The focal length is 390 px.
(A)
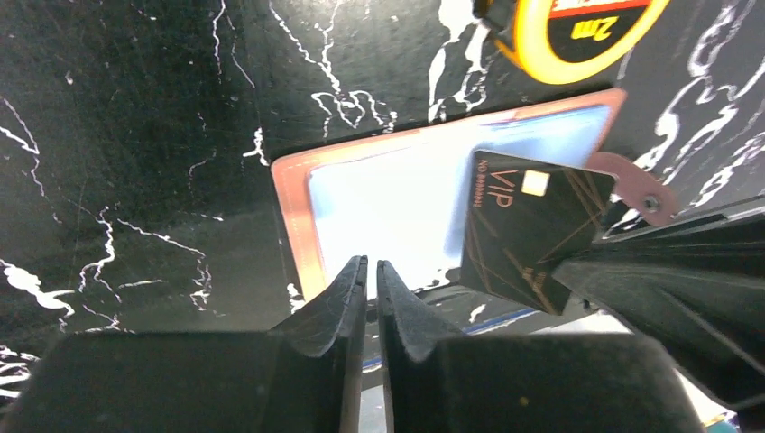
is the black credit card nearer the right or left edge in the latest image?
Right

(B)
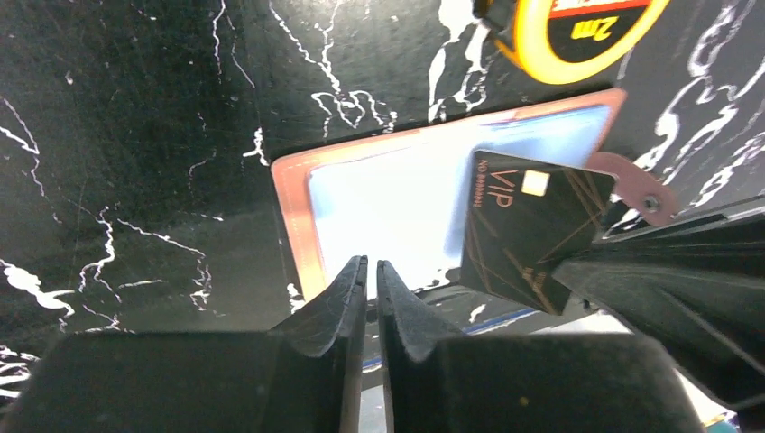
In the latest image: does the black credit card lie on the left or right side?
Right

